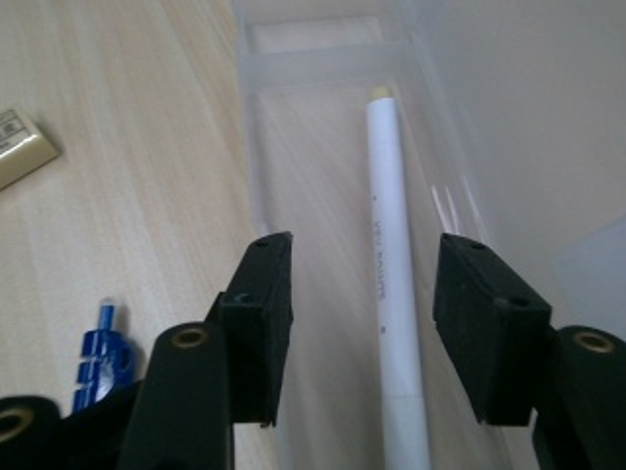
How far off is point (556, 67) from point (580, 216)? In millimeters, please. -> approximately 40 mm
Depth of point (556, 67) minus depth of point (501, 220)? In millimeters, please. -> approximately -31 mm
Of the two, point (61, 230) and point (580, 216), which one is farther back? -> point (61, 230)
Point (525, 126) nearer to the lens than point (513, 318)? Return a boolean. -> false
